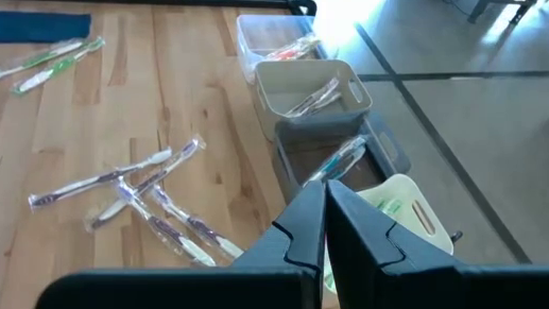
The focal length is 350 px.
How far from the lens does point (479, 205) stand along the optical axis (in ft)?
5.56

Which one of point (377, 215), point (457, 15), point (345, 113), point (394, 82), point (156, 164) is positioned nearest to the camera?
point (377, 215)

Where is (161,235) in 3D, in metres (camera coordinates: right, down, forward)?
(-0.150, 0.108, 0.478)

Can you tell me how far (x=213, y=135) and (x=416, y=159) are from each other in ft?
4.91

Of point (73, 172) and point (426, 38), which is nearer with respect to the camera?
point (73, 172)

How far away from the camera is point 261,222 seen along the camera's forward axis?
51.8 centimetres

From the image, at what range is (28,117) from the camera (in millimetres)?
563

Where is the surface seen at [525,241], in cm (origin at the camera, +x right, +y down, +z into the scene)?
(121.6, 42.4, 160.2)

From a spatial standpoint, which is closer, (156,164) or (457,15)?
(156,164)

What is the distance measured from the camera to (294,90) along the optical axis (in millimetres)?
696

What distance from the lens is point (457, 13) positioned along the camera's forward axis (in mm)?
3087

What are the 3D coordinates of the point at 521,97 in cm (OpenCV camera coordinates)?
(183.0, -42.2, 239.9)

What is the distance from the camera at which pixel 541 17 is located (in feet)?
11.09

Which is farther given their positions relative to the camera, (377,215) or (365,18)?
(365,18)

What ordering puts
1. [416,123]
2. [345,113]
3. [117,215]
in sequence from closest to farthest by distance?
[117,215] → [345,113] → [416,123]

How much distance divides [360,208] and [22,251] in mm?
496

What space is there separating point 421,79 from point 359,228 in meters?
2.51

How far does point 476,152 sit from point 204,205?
1.92 metres

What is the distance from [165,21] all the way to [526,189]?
2.01 metres

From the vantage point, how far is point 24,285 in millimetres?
421

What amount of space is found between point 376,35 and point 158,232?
2.52 meters

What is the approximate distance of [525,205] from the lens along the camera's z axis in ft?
5.73

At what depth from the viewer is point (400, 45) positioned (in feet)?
8.39
